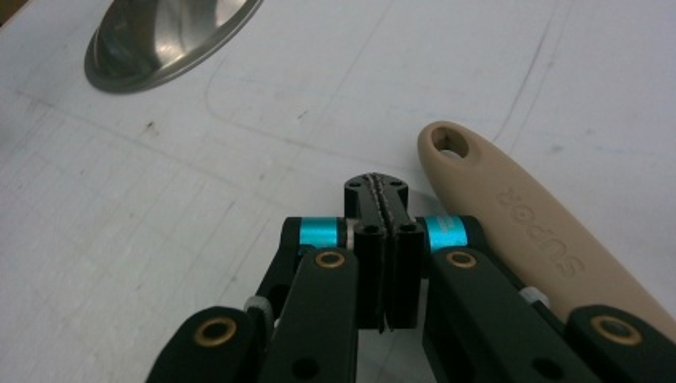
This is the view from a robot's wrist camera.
depth of the surface at (99, 193): 6.6 inches
the surface at (542, 85) range from camera: 4.5 inches
the surface at (560, 193) distance to camera: 3.8 inches
deeper of the surface at (123, 248) and the surface at (587, 96): the surface at (123, 248)
depth at the surface at (405, 53): 5.6 inches
true distance the surface at (402, 78) to the surface at (560, 193): 2.8 inches
the surface at (402, 78) depth value: 5.4 inches
